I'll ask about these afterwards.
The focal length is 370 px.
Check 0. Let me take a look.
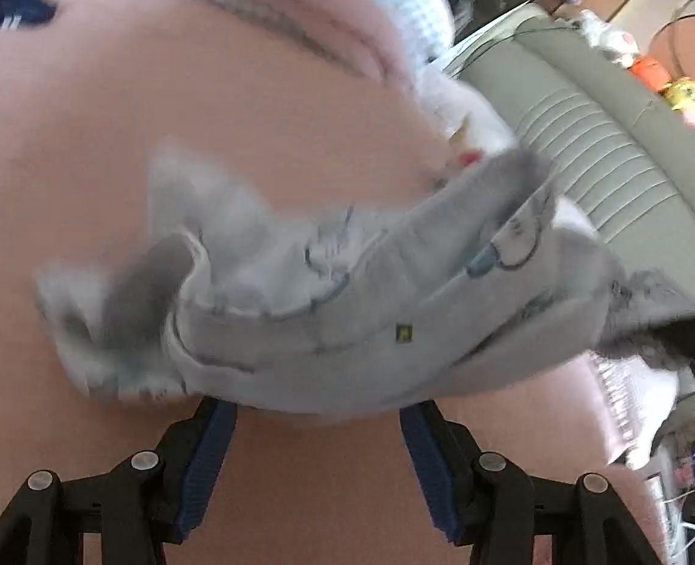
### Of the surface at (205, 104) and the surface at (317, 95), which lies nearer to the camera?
the surface at (205, 104)

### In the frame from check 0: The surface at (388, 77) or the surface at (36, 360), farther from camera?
the surface at (388, 77)

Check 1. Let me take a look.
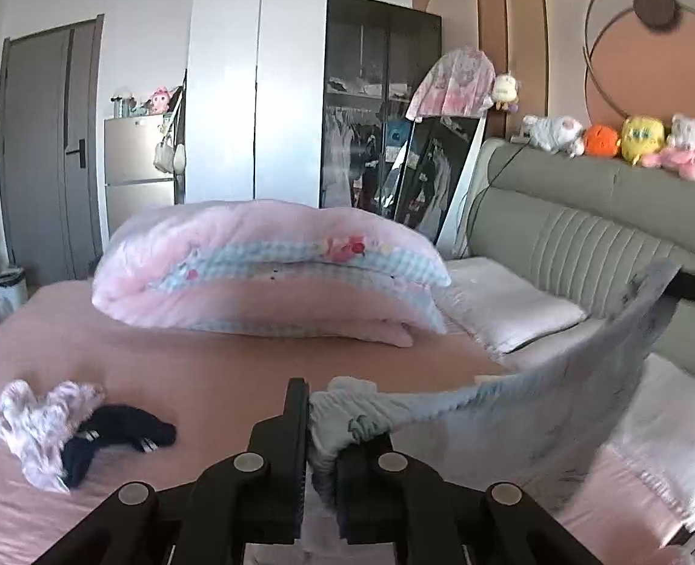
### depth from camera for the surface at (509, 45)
159.4 cm

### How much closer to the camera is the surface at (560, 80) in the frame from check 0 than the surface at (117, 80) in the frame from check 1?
80.6 cm

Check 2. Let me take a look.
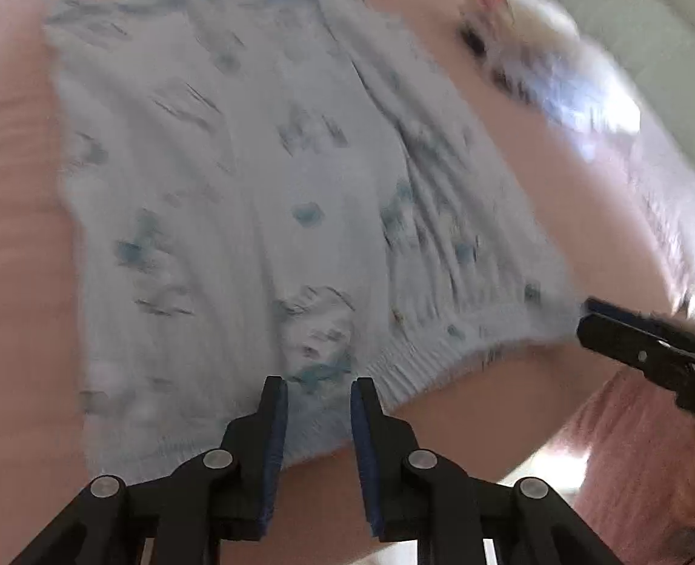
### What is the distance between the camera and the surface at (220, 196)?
16.7 cm

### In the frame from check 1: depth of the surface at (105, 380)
74.0 cm

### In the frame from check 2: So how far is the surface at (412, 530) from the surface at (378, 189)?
17.3 cm

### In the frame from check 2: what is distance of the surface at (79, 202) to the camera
13.9 cm

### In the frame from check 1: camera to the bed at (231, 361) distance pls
90.0 cm

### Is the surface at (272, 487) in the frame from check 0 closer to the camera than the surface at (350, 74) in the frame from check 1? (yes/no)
yes

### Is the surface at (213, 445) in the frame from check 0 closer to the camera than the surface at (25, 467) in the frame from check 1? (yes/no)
yes

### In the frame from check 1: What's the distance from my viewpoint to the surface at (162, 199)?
206.4 cm

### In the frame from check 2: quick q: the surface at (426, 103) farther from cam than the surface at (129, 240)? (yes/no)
yes

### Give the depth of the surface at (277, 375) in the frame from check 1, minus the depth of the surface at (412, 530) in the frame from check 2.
79.7 cm

